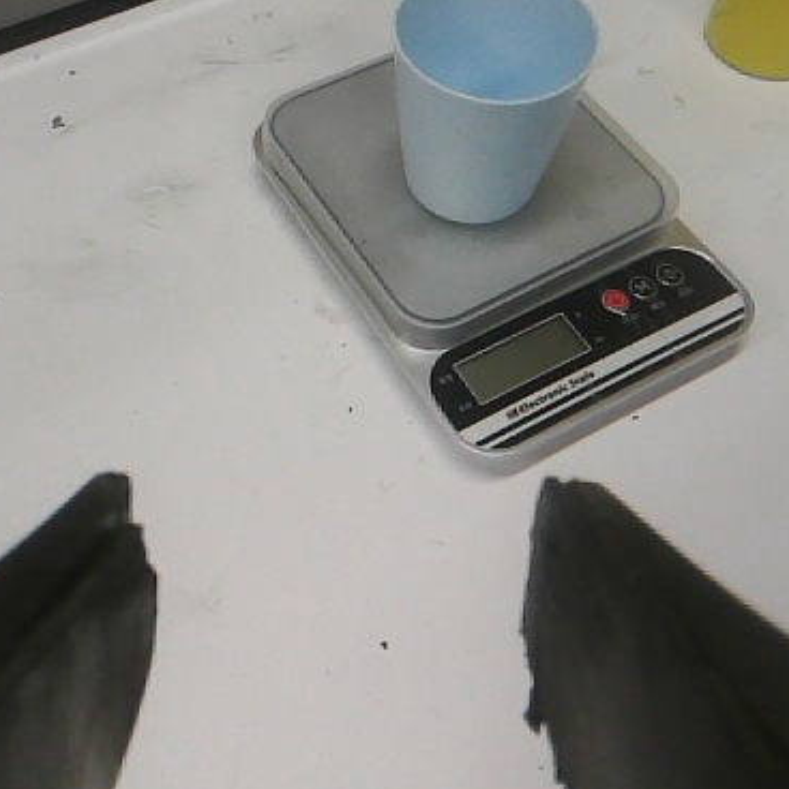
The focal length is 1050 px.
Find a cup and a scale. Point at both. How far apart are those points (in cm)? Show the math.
Cup: pixel (494, 41), depth ≈ 42.2 cm
Scale: pixel (537, 324), depth ≈ 42.9 cm
Offset across the image ≈ 11.5 cm
Depth offset = 42.9 − 42.2 = 0.7 cm
Straight-line distance = √(offset across the image² + depth offset²) = √(11.5² + 0.7²) = 11.5 cm
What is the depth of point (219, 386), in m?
0.435
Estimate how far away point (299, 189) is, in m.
0.458
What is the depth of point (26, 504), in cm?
40.4
